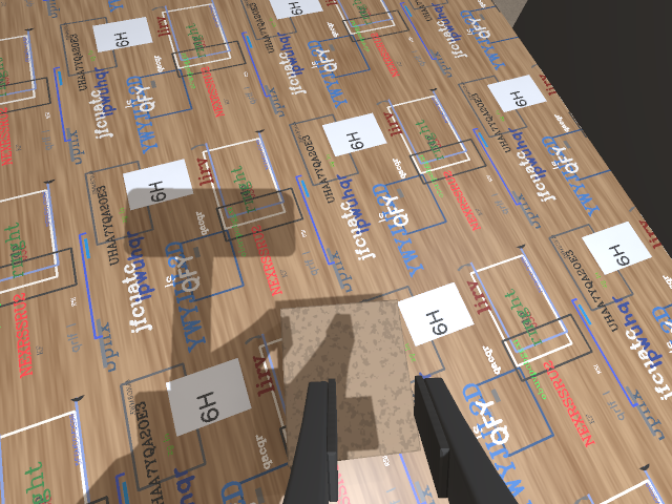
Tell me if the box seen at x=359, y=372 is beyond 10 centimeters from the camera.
Yep.
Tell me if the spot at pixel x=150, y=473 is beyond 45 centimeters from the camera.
Nope.
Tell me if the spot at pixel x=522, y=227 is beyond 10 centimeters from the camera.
Yep.
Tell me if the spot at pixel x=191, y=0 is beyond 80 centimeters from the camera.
Nope.
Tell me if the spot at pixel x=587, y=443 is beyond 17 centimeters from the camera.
Yep.
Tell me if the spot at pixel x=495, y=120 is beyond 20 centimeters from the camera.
Yep.
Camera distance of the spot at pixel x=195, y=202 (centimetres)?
Depth: 29.0 centimeters.
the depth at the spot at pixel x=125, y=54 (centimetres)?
Its depth is about 33.6 centimeters.
